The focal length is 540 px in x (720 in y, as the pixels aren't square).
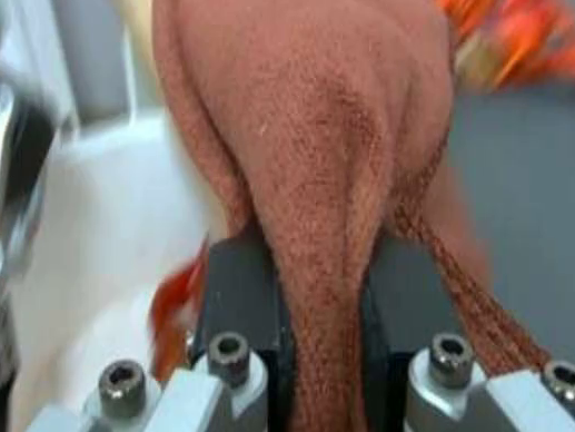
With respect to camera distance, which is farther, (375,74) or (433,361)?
(375,74)

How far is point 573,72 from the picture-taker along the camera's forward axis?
0.970 feet

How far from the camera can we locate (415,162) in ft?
0.480

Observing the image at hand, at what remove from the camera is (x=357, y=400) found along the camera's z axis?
10.4cm

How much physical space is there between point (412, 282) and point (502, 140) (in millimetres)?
182

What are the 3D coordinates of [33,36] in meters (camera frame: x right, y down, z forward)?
(-0.512, -0.272, 1.067)

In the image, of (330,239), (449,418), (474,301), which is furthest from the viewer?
(474,301)

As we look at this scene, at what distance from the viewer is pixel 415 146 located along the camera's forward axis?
146 millimetres

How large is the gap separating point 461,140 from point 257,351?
200mm

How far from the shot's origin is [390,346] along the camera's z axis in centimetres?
9.3

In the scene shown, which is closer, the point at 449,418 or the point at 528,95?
the point at 449,418

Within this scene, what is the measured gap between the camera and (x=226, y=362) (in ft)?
0.285

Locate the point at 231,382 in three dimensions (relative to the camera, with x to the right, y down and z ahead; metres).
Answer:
(-0.009, 0.020, 0.088)

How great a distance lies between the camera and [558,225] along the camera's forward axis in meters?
0.238

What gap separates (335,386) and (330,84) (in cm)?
4.7

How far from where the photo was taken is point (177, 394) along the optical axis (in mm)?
78

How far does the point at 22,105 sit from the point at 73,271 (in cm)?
13.7

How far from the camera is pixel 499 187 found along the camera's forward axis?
25.0 centimetres

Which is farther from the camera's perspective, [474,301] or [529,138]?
[529,138]

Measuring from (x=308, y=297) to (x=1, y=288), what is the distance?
7.20 inches

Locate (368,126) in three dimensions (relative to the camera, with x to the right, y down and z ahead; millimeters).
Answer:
(17, -14, 116)

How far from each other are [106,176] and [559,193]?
258 millimetres

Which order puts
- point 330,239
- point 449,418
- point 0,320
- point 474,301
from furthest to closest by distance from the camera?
point 0,320
point 474,301
point 330,239
point 449,418
